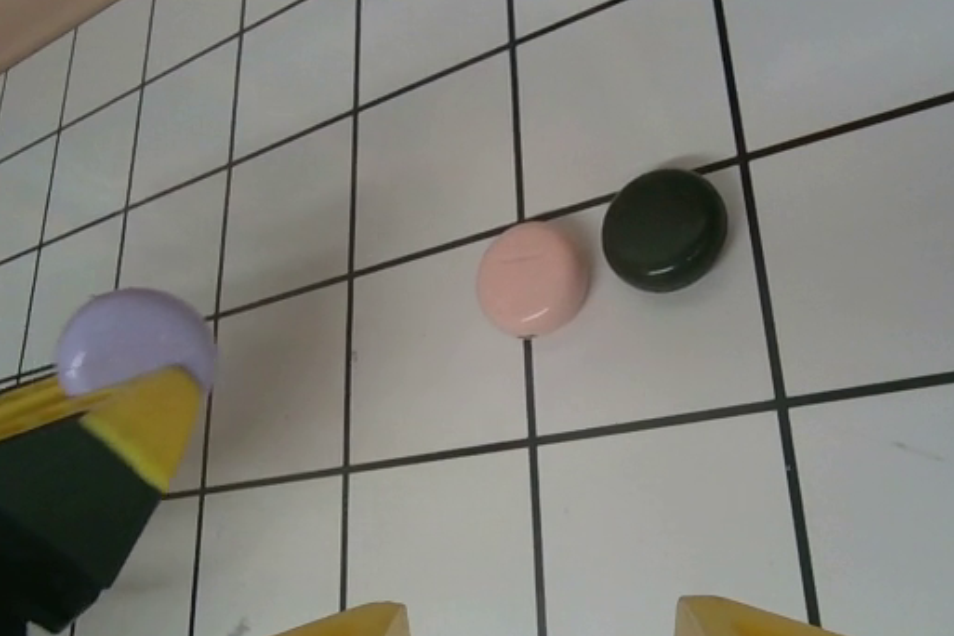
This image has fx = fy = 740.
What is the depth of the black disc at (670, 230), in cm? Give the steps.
Real size: about 4.7 cm
Edge pixels: (603, 230), (726, 230)
Apparent size = 726 - 603 = 123 px
Distance = focal length * real size / apparent size = 740 * 4.7 / 123 = 28.3 cm
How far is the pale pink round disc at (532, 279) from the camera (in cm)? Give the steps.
Real size: about 4.6 cm
Edge pixels: (484, 312), (575, 251)
Apparent size = sqrt((575 - 484)^2 + (312 - 251)^2) = 110 px
Distance = focal length * real size / apparent size = 740 * 4.6 / 110 = 30.9 cm
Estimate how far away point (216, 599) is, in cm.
36.7
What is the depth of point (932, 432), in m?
0.236
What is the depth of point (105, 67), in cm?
55.8
